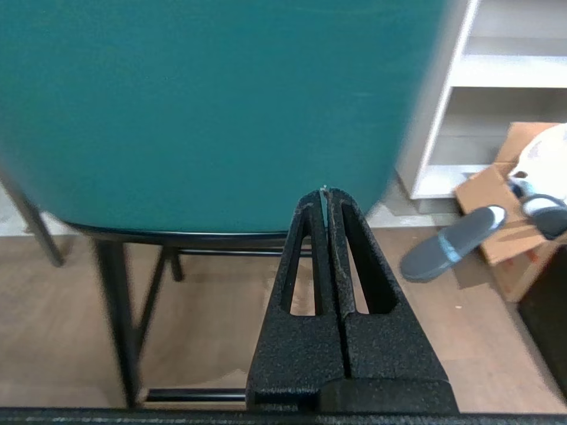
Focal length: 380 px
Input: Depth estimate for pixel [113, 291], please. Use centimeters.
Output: 49.0cm
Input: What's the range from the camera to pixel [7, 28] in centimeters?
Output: 20.4cm
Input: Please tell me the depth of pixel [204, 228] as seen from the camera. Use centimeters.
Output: 34.4cm
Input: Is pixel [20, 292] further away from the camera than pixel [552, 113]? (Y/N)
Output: N
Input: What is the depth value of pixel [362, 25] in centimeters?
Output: 20.8cm
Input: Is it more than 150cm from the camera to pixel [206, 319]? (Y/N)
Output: N
